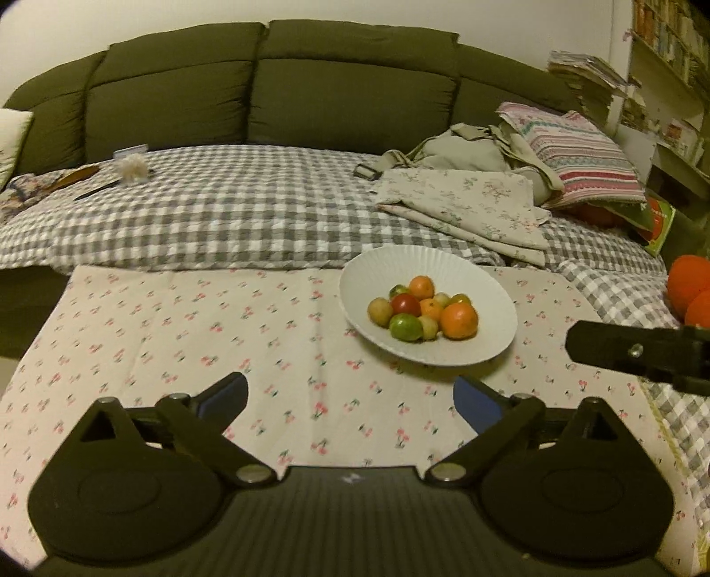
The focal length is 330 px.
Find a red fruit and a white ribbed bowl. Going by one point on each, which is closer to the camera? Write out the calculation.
Red fruit: at (403, 303), depth ≈ 35.3 cm
White ribbed bowl: at (368, 277), depth ≈ 40.6 cm
Depths: 35.3 < 40.6
Answer: red fruit
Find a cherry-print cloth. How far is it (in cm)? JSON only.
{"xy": [129, 335], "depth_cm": 32.3}
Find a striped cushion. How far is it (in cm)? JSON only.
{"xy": [593, 167], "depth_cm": 54.1}
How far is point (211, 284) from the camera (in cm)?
41.1
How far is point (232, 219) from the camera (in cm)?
44.0
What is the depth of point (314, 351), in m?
0.338
